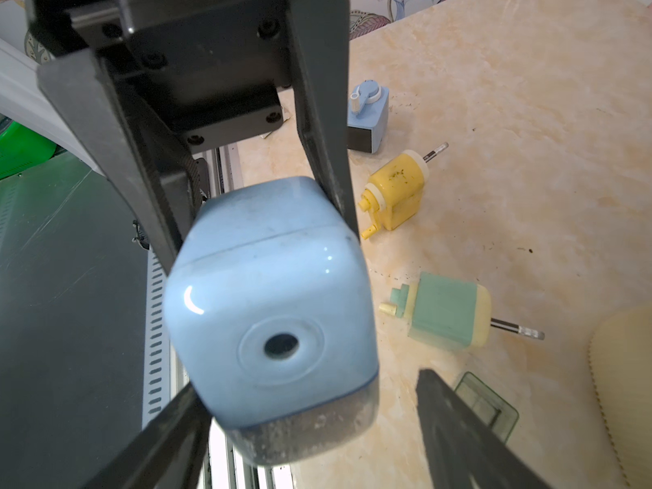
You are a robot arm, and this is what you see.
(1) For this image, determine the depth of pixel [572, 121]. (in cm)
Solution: Somewhere near 39.8cm.
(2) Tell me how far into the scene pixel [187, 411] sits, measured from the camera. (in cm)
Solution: About 7.6cm.
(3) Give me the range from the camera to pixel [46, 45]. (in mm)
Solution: 75mm or so.
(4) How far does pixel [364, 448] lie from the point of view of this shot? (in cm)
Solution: Its depth is about 29.7cm.
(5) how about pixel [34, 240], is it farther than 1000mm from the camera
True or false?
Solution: false
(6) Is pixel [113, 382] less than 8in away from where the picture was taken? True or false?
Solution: false
